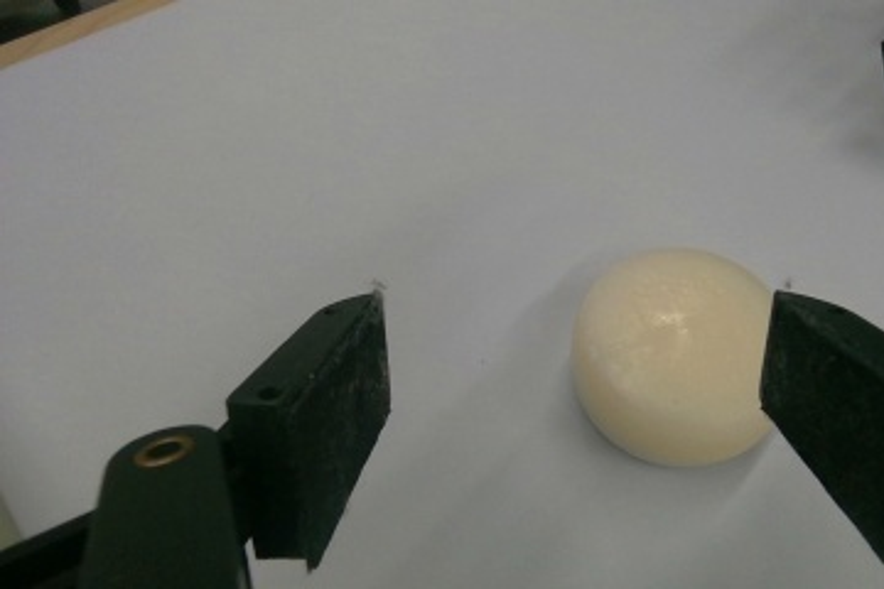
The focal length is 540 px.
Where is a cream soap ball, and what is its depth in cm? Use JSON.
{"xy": [674, 315], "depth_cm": 15.7}
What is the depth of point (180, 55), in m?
0.29
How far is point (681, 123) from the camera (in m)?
0.26
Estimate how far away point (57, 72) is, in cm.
28.3
